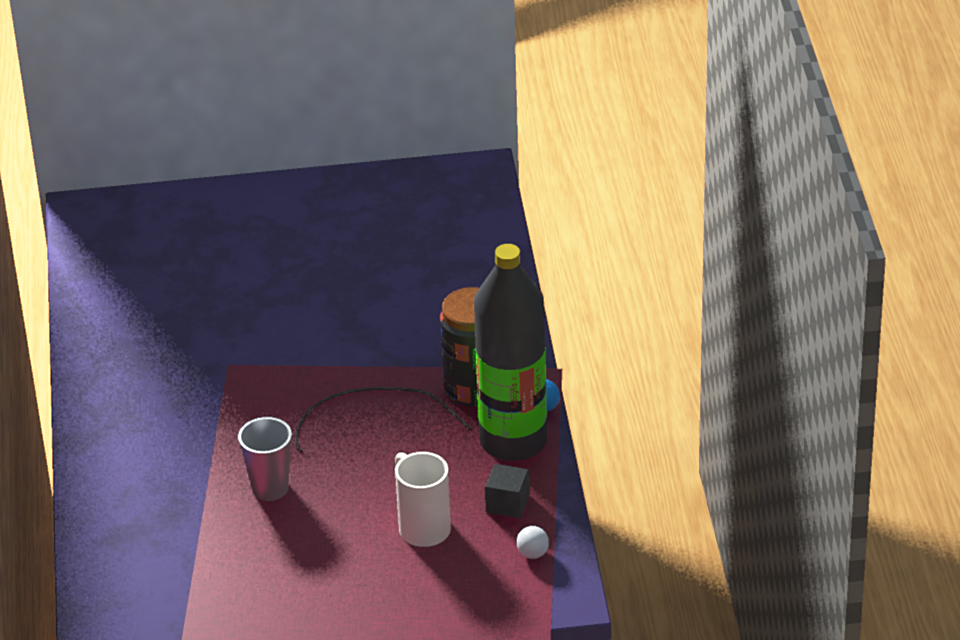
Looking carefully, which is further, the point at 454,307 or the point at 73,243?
the point at 73,243

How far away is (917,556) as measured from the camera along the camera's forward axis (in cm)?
492.2

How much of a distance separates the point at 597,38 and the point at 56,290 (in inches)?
73.86

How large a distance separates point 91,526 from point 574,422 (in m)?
1.332

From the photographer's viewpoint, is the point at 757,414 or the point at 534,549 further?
the point at 757,414

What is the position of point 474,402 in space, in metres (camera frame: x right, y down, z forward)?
(-0.007, 0.108, 4.159)

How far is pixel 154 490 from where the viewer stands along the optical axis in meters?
4.068

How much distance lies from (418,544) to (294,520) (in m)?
0.166

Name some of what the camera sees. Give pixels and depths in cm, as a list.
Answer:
- mug (422,498): 392.0 cm
- ball (532,542): 392.5 cm

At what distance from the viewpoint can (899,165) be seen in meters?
5.676

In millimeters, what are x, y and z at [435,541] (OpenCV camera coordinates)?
(-56, 277, 3972)

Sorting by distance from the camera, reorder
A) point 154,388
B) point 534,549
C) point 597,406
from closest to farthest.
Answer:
point 534,549 → point 154,388 → point 597,406

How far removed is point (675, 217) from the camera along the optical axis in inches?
219.78

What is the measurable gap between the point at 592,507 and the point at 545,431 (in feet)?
3.110

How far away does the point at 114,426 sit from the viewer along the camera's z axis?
416.3cm

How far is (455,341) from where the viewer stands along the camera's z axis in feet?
13.449

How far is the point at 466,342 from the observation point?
409.3cm

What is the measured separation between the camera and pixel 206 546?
398.6 cm
